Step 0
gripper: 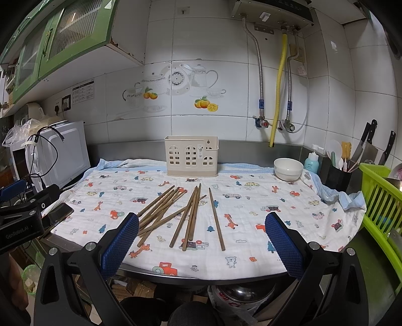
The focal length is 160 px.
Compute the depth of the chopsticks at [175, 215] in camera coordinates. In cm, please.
~37.1 cm
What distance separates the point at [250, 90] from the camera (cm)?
~58.5 cm
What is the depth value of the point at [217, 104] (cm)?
~61.4 cm
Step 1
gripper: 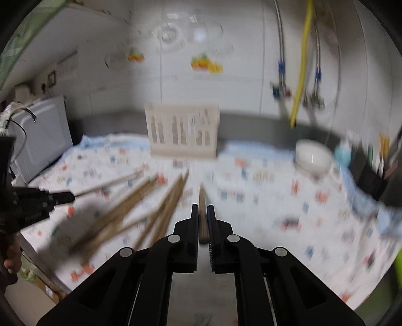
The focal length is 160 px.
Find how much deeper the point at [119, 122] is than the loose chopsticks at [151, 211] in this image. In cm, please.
~23.9 cm
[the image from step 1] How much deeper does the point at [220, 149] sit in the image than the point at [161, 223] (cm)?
~24.9 cm
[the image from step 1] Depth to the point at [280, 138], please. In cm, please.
~48.3 cm
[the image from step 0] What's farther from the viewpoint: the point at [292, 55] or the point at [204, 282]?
the point at [292, 55]
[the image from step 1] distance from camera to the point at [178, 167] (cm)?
~38.3 cm
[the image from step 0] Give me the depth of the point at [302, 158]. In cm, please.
~65.1 cm
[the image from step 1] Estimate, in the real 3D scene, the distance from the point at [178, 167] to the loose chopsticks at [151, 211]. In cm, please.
~15.2 cm
